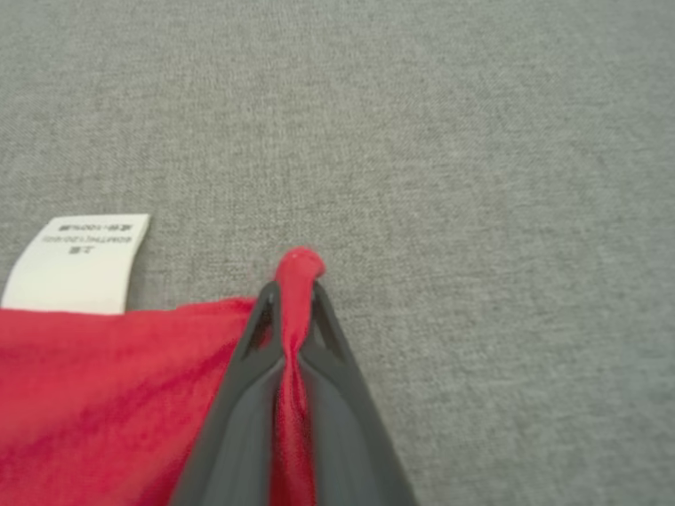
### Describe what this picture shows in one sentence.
A dark gripper is pinching a piece of red fabric with a white tag at its edge, above a plain grey surface.

### Which object, the spot at pixel (445, 23) or the label seen at (79, 262), has more distance to the camera?
the spot at pixel (445, 23)

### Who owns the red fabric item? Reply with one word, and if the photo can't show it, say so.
Unknown

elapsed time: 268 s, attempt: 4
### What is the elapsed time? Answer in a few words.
268 s

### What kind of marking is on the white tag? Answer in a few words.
Small dark printed text

